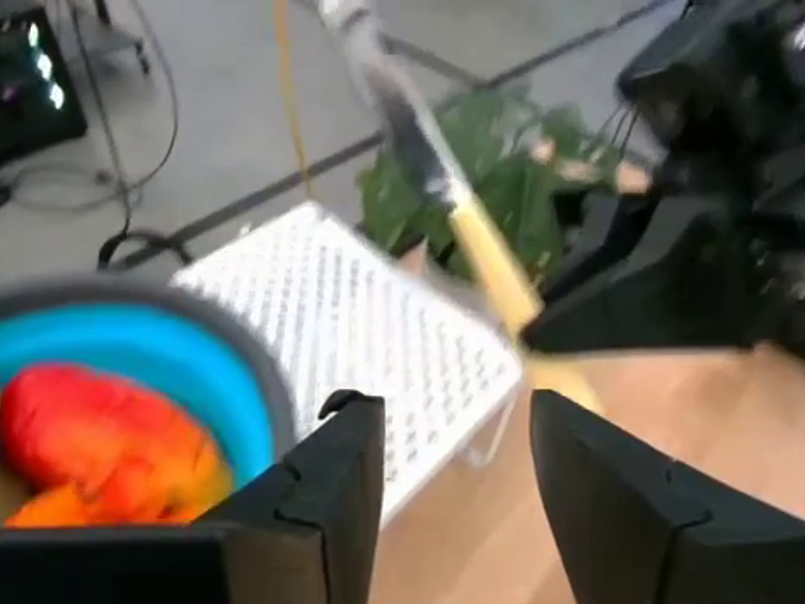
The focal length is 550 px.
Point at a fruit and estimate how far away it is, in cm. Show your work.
Pixel: (110, 439)
Edges: (0, 446), (215, 441)
Size in the image = √((215 - 0)² + (446 - 441)²) = 215 px
Real size ≈ 8.7 cm
Distance from the camera = focal length × real size / size in the image = 550 × 8.7 / 215 = 22.3 cm
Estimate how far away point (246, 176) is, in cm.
209.6
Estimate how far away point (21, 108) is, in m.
2.057
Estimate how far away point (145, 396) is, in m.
0.249
